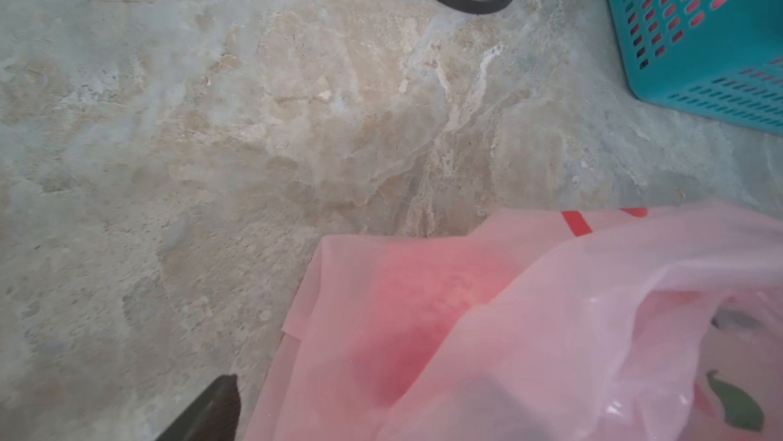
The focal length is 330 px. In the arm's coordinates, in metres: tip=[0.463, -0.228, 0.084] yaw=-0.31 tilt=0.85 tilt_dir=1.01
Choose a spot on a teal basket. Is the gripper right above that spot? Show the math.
Teal basket: pixel (731, 38)
Where the gripper would land: (321, 360)
Offset right in the picture ≈ 0.232 m
Offset up in the picture ≈ 0.166 m
Picture right, in the arm's axes = (cos(yaw), sin(yaw)) = (cos(-0.31), sin(-0.31)) = (0.952, -0.305)
Picture up, in the arm's axes = (-sin(yaw), cos(yaw)) = (0.305, 0.952)
Move = offset right × picture right + offset up × picture up = 0.232 × (0.952, -0.305) + 0.166 × (0.305, 0.952) = (0.271, 0.087) m
Goal = tip + move = (0.463, -0.228) + (0.271, 0.087) = (0.734, -0.141) m
Distance to move = √(0.271² + 0.087²) = 0.285 m
Lined up (within 0.02 m)? 0.285 ≥ 0.02, so no
